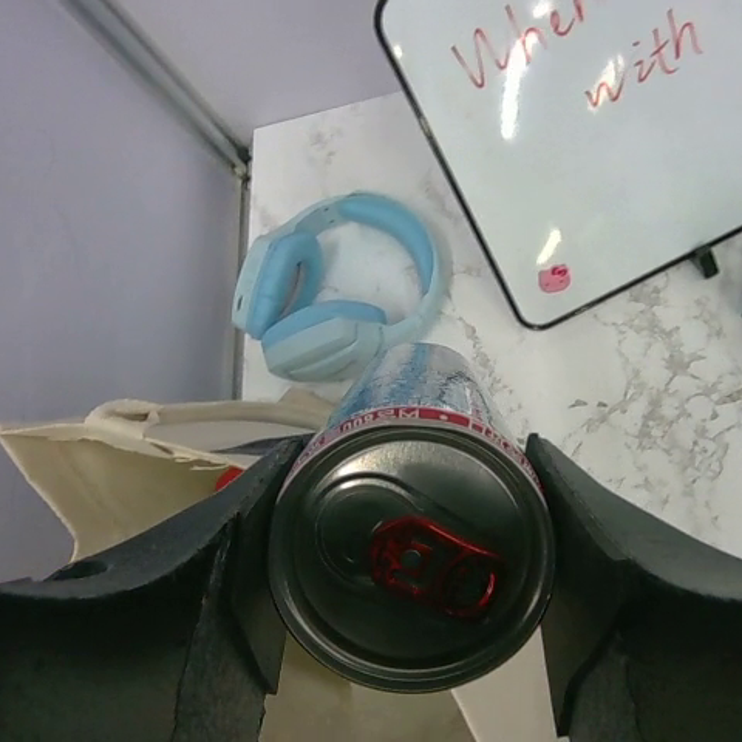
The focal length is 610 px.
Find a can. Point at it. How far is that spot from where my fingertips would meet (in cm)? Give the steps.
Where the fingertips would meet: at (416, 449), depth ≈ 14.9 cm
Can: at (411, 552), depth ≈ 10.5 cm
Ahead = object depth - fingertip depth = 10.5 - 14.9 = -4.4 cm
Right of the fingertips ≈ 0.0 cm
Down from the fingertips ≈ 1.3 cm
Total distance = √(ahead² + right² + down²) = √((-4.4)² + 0.0² + 1.3²) = 4.6 cm
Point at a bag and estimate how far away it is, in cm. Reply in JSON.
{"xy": [113, 472], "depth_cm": 34.9}
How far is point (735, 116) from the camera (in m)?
0.48
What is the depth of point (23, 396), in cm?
45.5
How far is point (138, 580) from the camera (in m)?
0.07
